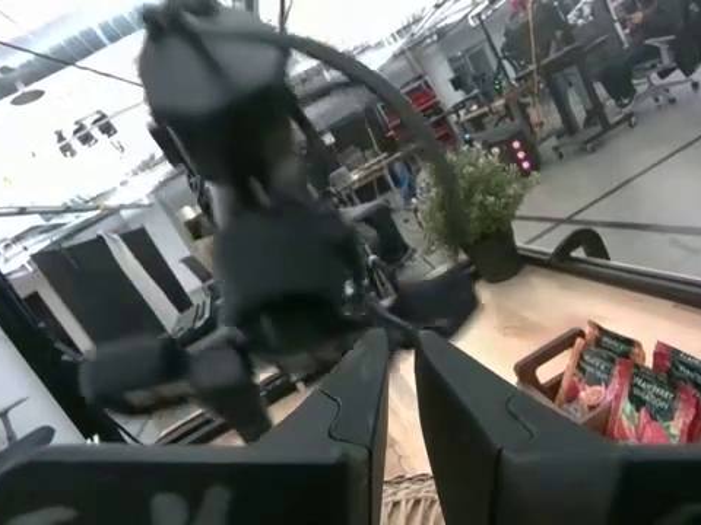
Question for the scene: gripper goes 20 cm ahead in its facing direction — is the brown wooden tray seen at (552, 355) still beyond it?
yes

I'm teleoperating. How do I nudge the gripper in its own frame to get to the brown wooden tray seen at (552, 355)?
15.9 cm right, 16.0 cm down, 26.1 cm forward

